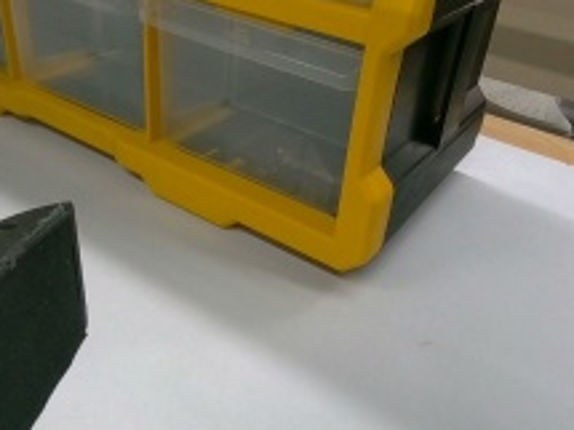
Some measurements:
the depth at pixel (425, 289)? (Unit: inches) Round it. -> Around 11 in.
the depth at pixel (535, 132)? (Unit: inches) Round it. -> Around 17 in.
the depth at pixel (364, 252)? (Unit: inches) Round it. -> Around 10 in.
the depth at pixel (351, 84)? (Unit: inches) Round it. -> Around 9 in.
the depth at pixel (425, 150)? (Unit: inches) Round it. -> Around 11 in.
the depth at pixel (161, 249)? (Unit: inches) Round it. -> Around 11 in.
